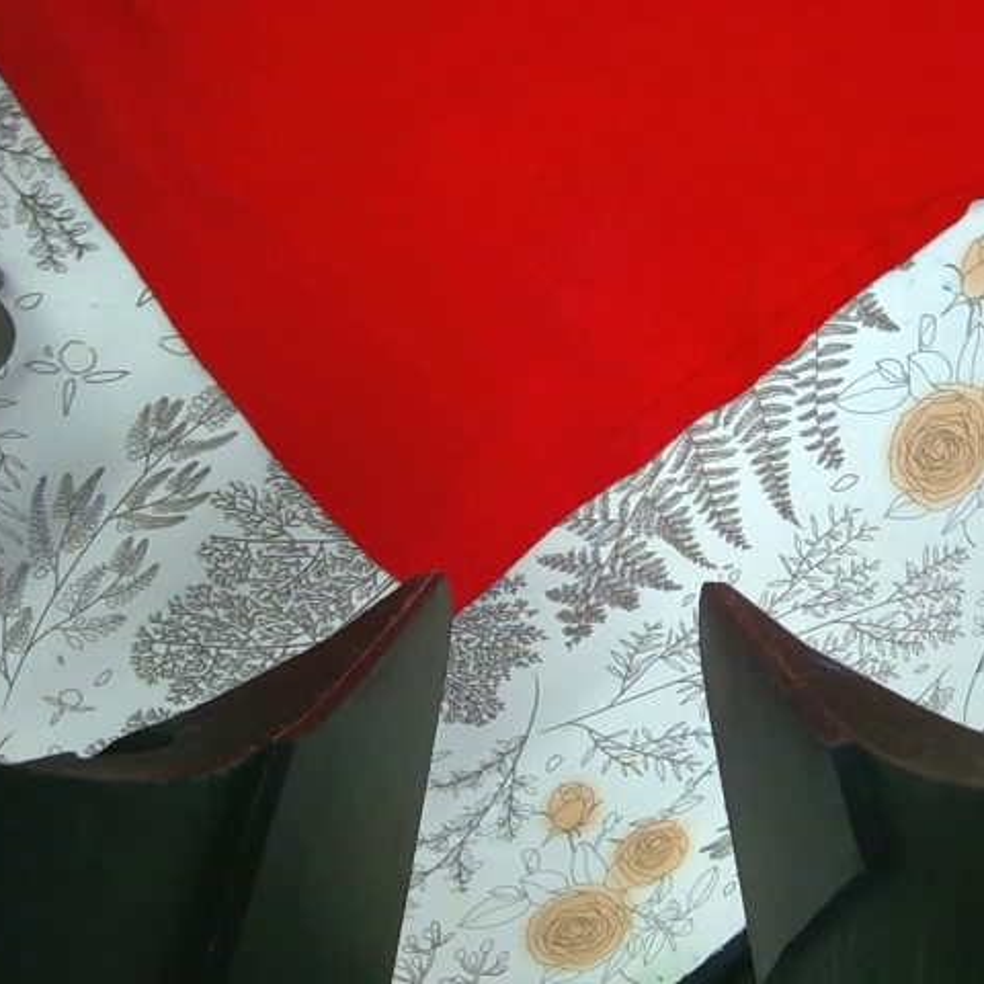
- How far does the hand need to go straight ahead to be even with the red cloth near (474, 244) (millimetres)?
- roughly 102 millimetres
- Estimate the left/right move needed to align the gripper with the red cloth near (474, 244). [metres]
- left by 0.026 metres
